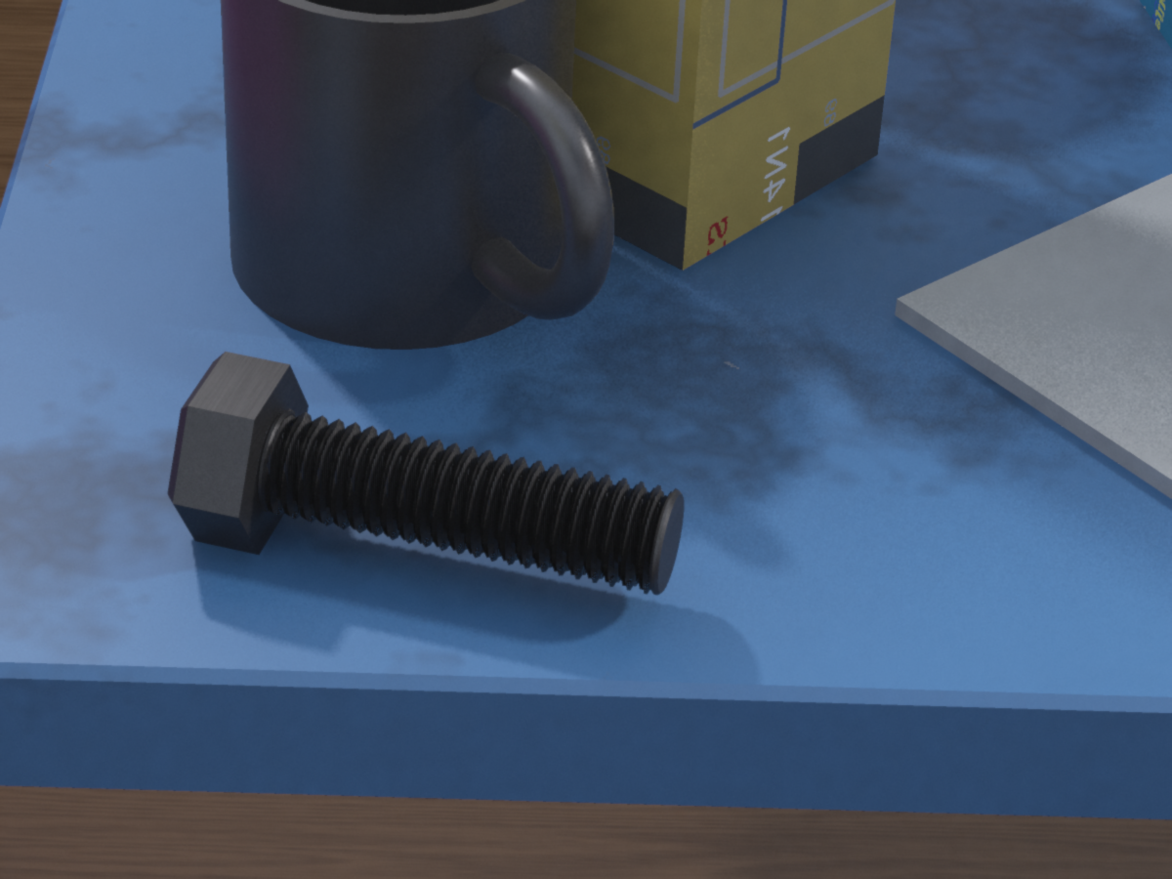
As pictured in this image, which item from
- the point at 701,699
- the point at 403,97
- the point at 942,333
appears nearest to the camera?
the point at 701,699

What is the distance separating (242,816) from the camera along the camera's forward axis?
152.1 cm

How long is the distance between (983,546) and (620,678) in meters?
0.080

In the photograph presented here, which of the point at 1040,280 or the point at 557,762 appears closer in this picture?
the point at 557,762

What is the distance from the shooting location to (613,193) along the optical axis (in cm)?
62.5

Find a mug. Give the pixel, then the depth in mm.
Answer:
[410,167], 568 mm

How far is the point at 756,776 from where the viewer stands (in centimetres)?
52.7

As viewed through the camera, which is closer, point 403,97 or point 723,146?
point 403,97

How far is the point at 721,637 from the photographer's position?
20.71 inches

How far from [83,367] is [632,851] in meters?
0.963

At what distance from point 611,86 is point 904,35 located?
0.405 feet

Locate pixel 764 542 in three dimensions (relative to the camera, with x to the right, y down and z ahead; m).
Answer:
(0.034, 0.019, 0.548)

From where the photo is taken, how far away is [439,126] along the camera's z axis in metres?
0.564

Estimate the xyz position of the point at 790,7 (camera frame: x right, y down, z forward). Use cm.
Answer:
(4.3, -9.0, 60.7)

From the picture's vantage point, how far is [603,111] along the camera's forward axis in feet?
2.020

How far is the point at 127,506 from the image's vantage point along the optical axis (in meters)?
0.550

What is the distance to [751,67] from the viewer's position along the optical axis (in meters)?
0.606

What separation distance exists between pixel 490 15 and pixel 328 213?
0.054 m
